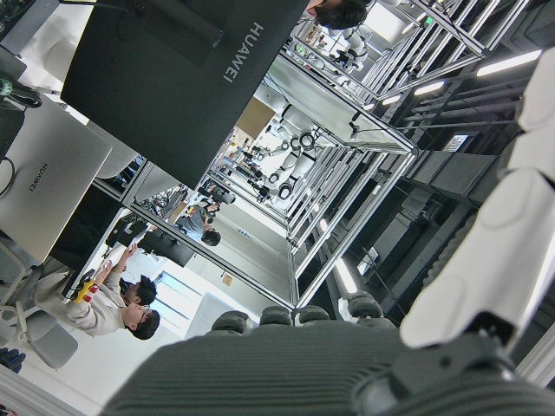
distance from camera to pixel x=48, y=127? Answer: 34.4 in.
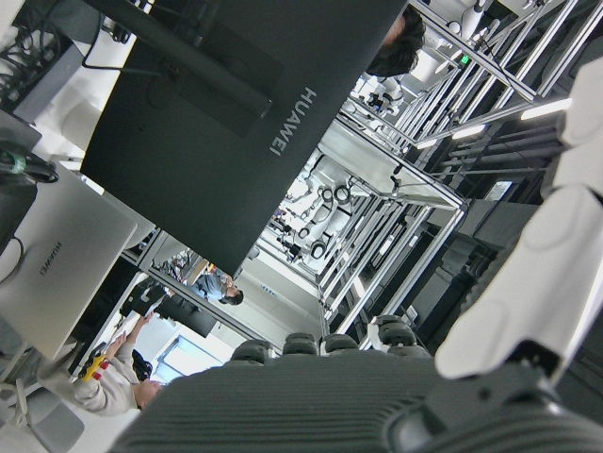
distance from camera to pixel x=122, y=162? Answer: 27.9 in.
